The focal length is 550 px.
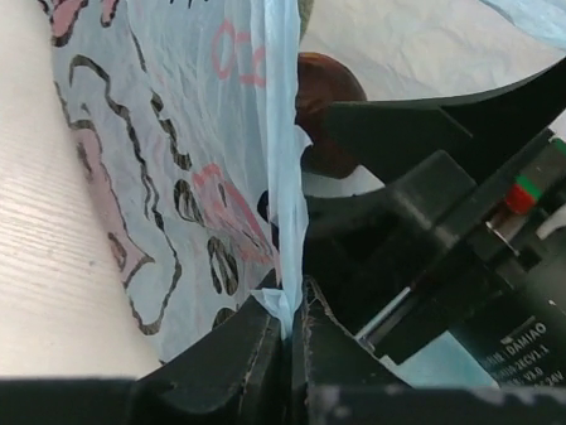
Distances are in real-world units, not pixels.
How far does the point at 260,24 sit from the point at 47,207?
247mm

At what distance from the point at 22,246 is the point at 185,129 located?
0.18 meters

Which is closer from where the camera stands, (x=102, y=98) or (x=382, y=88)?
(x=102, y=98)

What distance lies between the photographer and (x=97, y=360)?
1.057 feet

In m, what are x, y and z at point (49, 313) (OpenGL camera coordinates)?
(-0.133, -0.058, -0.317)

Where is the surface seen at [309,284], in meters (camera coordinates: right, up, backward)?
(0.007, -0.017, -0.132)

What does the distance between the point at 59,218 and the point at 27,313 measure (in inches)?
2.23

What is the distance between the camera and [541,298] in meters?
0.15

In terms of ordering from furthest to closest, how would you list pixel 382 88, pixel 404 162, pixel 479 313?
pixel 382 88 > pixel 404 162 > pixel 479 313

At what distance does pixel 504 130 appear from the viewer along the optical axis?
19.9 centimetres

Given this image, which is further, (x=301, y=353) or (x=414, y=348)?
(x=414, y=348)

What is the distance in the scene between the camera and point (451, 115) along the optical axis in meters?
0.21

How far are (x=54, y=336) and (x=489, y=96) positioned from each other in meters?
0.26

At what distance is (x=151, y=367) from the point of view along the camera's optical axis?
0.33 metres

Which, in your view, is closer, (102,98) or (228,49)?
(228,49)

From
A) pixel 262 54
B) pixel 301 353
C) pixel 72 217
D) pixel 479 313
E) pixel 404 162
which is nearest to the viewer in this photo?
pixel 301 353

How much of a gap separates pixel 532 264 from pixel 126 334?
25.5cm

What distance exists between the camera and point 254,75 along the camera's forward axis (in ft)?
0.42

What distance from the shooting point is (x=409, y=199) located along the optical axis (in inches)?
5.34

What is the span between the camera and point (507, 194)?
13.4 centimetres

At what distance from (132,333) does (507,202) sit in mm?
256

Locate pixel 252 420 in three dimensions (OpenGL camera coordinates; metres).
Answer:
(-0.004, -0.027, -0.069)

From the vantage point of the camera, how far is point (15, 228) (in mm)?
318
